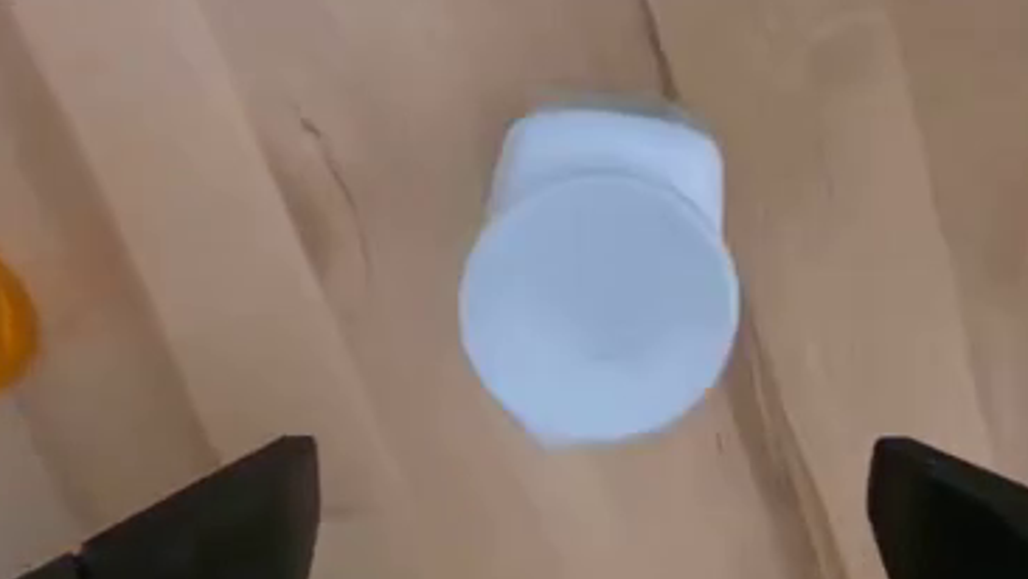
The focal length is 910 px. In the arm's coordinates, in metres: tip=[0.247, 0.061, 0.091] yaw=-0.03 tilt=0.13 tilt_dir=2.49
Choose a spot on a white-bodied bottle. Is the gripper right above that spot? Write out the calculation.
White-bodied bottle: pixel (596, 288)
Where the gripper would land: (608, 402)
Gap right in the image: about -0.003 m
Gap up in the image: about 0.017 m
Image right, in the arm's axes = (cos(yaw), sin(yaw)) = (cos(-0.03), sin(-0.03)) = (1.000, -0.030)
Image up, in the arm's axes = (-sin(yaw), cos(yaw)) = (0.030, 1.000)
Move = gap right * image right + gap up * image up = -0.003 * (1.000, -0.030) + 0.017 * (0.030, 1.000) = (-0.002, 0.017) m
New position = tip + move = (0.247, 0.061) + (-0.002, 0.017) = (0.245, 0.078) m
Length of the move = sqrt((-0.002)^2 + 0.017^2) = 0.017 m
Lined up (within 0.02 m)? 0.017 < 0.02, so yes
